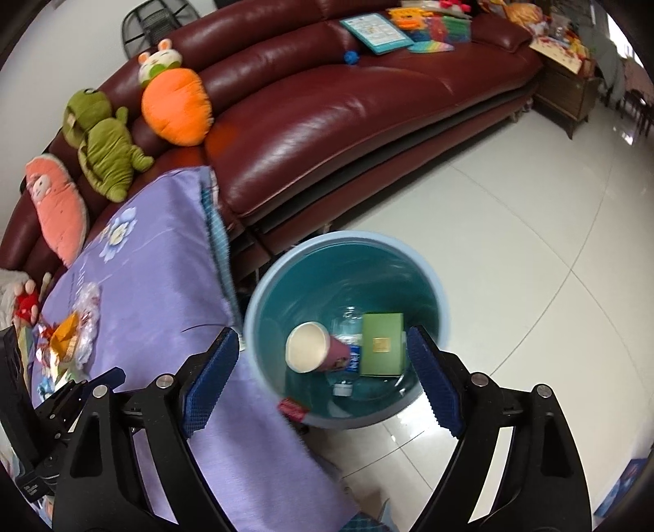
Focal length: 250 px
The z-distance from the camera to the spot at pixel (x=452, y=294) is 26 inches.
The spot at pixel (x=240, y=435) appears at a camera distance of 8 inches.
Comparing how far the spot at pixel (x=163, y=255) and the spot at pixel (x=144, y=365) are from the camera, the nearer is the spot at pixel (x=144, y=365).
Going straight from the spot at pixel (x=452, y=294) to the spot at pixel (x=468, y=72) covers 31 inches.
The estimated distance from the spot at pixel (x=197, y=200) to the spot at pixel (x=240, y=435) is 17 inches.
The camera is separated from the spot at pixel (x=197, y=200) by 18 inches.
